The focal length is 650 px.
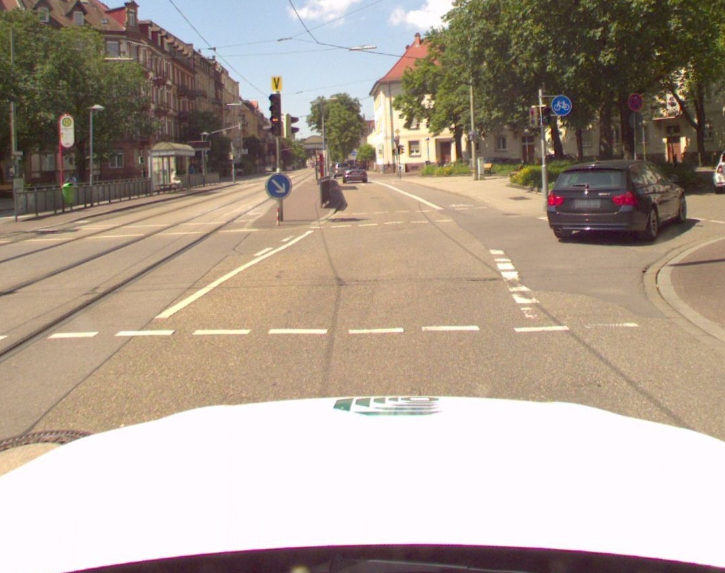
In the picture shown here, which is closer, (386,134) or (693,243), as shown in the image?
(693,243)

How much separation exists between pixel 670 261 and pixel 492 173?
1332 inches

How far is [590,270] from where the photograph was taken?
8820 millimetres

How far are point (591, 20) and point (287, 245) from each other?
14.2 meters

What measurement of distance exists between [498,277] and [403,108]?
56.6 meters

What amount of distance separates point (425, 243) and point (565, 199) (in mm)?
2716

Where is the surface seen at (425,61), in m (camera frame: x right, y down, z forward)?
(6.38, -21.82, 60.98)

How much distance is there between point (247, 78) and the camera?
16.1 m

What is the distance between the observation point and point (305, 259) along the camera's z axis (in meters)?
10.4

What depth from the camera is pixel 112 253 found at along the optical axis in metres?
12.1

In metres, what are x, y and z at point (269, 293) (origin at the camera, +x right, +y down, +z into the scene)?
(-1.10, 0.05, 7.90)

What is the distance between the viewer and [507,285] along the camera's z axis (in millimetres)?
8016

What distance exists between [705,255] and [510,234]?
4064 millimetres

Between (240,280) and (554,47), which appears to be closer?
(240,280)

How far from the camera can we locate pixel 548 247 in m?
11.0

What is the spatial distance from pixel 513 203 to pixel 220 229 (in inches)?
421

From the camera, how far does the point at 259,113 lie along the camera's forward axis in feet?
51.8

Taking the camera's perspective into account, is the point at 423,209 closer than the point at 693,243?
No

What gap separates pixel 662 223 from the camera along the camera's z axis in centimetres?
1197

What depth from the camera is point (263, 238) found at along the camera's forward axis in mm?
13746

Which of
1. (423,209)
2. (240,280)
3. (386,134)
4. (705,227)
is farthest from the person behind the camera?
(386,134)

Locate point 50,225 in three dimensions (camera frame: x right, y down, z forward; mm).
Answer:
(-9064, -1792, 19060)

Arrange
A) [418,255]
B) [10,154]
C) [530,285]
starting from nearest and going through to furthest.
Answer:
[530,285] → [418,255] → [10,154]
